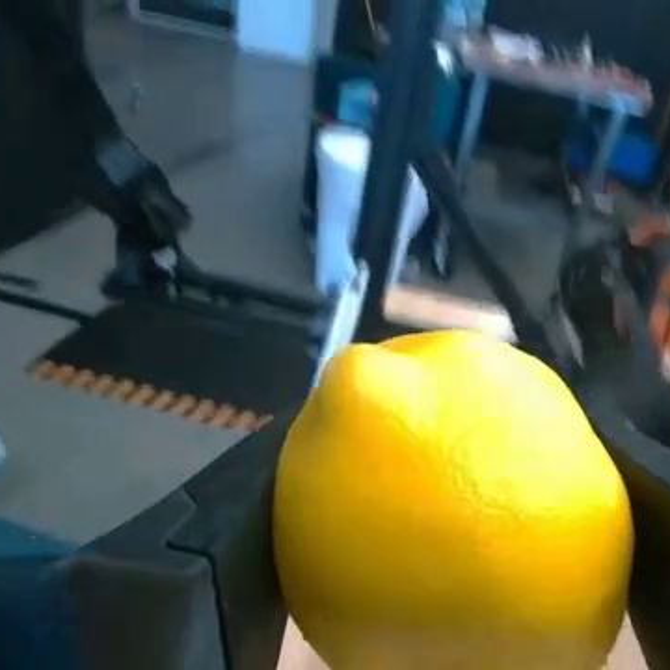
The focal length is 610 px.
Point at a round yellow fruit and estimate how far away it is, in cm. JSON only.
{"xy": [447, 503], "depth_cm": 7.1}
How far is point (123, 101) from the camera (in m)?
3.81
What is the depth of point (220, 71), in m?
5.12
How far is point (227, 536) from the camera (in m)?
0.06
